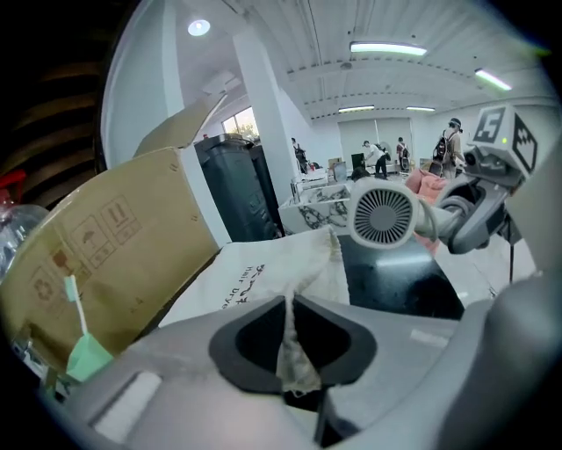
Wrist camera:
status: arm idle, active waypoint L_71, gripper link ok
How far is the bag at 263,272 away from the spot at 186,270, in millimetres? 204 millimeters
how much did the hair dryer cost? Can't tell, the photo doesn't show its price.
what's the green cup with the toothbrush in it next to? It's next to the cardboard box.
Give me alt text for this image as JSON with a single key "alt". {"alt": "Wide-angle view from a gripper holding a white cloth bag, with a cardboard box on the left and people in the background of a bright room"}
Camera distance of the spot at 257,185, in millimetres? 1036 millimeters
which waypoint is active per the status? The active waypoint is L_71.
